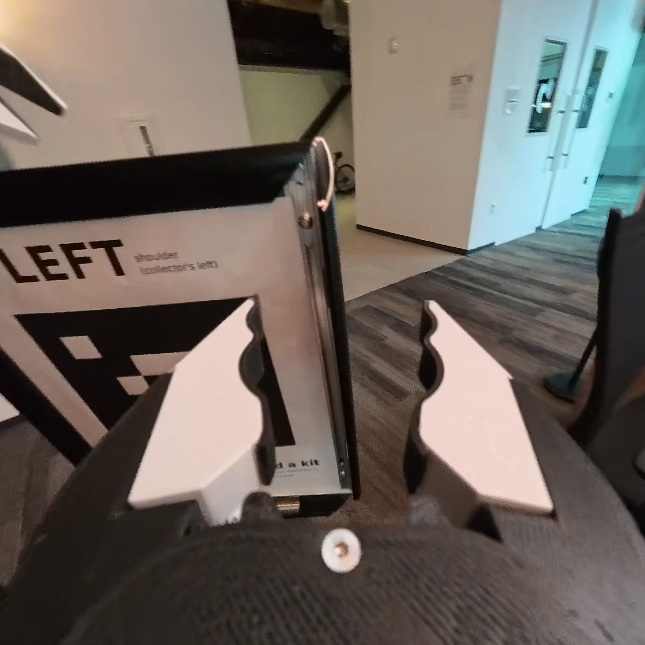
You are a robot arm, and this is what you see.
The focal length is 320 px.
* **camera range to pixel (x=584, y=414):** 2.0 ft
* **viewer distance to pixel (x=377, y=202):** 14.7 ft
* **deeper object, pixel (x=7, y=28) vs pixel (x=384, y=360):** pixel (x=7, y=28)
